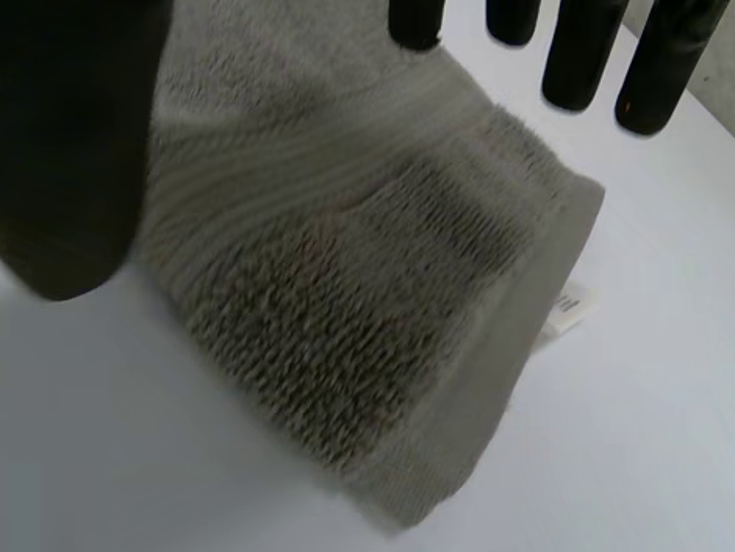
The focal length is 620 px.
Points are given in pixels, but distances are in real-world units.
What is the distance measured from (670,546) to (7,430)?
202 millimetres

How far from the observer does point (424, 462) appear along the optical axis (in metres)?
0.18

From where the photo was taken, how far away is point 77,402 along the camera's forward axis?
136 mm

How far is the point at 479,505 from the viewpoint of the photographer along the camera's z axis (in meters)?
0.18

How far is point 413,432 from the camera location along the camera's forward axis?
0.593ft

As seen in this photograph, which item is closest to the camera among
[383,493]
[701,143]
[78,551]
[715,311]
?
[78,551]

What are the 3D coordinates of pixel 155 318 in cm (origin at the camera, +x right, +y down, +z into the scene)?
(-5.1, 1.0, 15.2)

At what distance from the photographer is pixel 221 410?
15.1 cm

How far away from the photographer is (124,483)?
0.13m

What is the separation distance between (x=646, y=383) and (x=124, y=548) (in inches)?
7.90

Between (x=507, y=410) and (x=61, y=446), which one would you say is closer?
(x=61, y=446)

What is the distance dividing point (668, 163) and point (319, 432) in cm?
34.5

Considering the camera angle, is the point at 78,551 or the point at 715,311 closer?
the point at 78,551

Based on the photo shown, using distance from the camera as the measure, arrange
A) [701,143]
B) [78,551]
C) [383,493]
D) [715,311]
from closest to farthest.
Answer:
[78,551], [383,493], [715,311], [701,143]

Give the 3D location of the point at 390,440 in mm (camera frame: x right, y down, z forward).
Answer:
(7, 45, 175)

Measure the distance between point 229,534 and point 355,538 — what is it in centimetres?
3.2

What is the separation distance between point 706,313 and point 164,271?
0.27 meters

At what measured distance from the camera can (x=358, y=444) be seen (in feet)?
0.56

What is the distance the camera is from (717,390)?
275mm

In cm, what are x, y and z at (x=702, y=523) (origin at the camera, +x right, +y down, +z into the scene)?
(12.4, 9.1, 22.5)

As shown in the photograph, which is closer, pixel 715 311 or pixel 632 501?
pixel 632 501

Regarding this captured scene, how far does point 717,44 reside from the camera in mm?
525

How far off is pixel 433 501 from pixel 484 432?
31 millimetres
